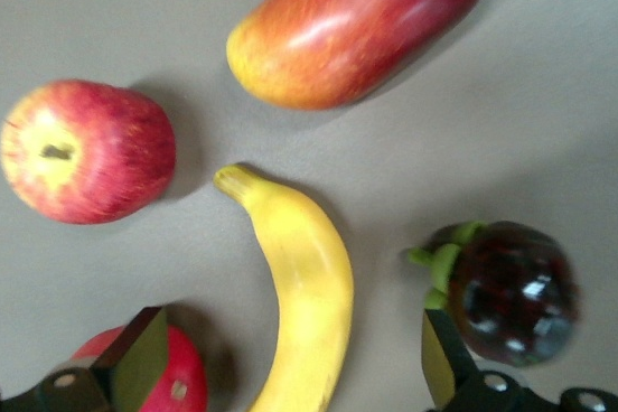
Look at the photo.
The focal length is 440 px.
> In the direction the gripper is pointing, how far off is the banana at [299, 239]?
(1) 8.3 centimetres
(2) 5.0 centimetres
2
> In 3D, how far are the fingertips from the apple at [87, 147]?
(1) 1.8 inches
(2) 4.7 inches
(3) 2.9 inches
2
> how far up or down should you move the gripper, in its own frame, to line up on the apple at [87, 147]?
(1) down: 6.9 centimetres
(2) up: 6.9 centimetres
2
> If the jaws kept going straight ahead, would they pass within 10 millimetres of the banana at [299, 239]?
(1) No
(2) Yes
1
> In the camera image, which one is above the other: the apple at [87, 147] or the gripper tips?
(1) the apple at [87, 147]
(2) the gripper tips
1
